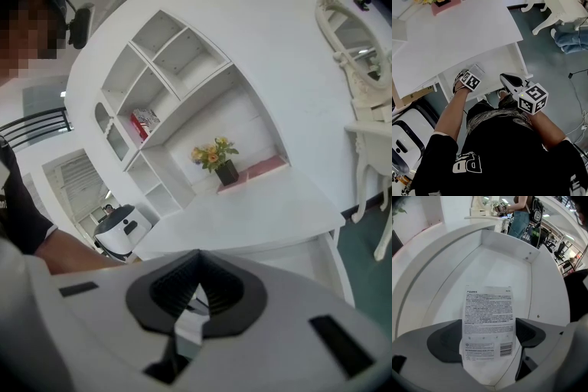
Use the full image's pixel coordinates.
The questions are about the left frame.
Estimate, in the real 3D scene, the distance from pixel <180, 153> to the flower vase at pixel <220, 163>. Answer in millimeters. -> 413 millimeters.
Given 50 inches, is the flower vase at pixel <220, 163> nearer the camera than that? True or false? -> True.
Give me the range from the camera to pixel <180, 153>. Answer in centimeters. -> 87.6 centimeters.
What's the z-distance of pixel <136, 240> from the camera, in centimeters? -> 109.6 centimeters.
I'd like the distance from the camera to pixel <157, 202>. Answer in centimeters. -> 100.9 centimeters.
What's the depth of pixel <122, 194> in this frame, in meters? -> 1.551 meters.
